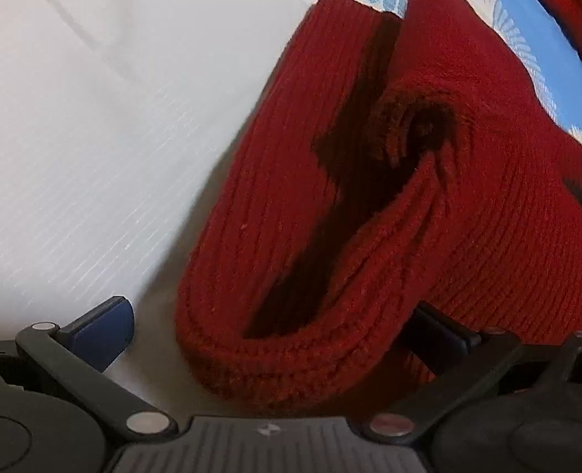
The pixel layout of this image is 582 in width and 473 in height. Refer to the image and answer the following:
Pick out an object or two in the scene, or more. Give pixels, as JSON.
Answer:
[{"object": "dark red ribbed knit garment", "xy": [423, 193]}]

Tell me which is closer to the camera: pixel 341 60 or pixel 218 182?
pixel 218 182

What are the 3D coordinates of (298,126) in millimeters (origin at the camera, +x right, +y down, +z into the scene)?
(4, -49, 181)

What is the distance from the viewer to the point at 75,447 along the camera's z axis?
0.052 metres

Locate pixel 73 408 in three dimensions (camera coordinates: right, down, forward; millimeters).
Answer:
(-38, 31, 61)

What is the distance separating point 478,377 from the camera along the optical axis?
7.7cm

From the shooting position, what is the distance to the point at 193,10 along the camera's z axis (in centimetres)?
20.3

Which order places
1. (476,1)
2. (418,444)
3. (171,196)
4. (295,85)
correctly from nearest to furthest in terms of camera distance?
(418,444), (171,196), (295,85), (476,1)

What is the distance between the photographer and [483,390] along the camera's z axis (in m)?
0.075

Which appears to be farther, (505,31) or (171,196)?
(505,31)

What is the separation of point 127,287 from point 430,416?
4.97 inches

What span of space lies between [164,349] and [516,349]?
0.126 m

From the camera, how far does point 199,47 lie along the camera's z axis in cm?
19.9

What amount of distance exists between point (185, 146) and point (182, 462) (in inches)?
6.00

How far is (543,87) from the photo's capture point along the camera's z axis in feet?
1.467

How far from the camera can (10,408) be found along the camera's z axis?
0.056 m

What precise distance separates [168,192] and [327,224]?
69 mm

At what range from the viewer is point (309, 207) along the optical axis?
165mm
